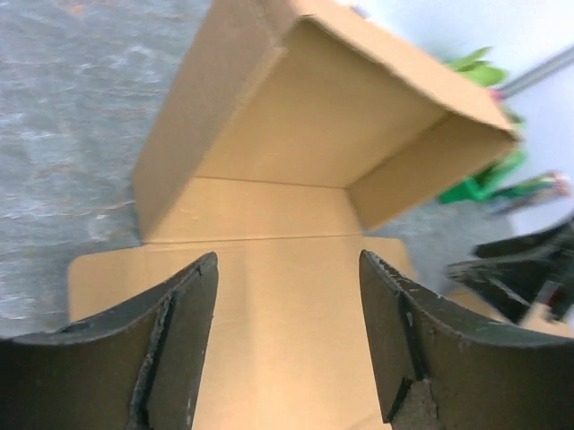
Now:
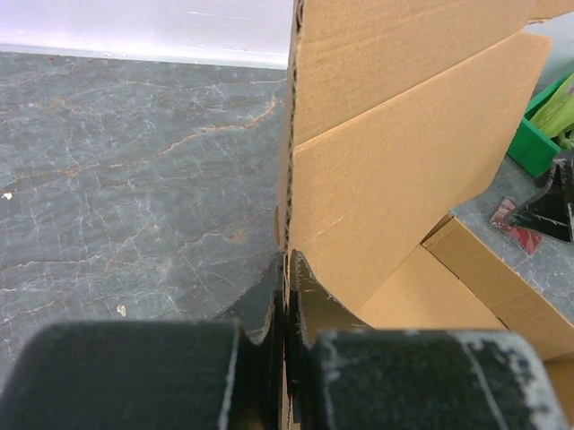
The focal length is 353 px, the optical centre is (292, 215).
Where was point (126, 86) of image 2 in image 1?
out of view
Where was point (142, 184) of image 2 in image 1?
out of view
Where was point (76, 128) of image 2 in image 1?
out of view
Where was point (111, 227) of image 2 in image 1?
out of view
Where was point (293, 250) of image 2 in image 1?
moved
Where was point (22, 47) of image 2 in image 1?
out of view
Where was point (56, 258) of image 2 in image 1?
out of view
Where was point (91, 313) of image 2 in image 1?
out of view
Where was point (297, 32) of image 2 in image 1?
moved
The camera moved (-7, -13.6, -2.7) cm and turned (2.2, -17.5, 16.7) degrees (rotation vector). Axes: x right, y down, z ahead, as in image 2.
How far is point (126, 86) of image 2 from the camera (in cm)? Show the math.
Match in image 1: out of view, so can't triangulate
Estimated depth ≈ 42.8 cm
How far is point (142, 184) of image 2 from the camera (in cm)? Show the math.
Match in image 1: out of view, so can't triangulate
Estimated depth ≈ 36.9 cm
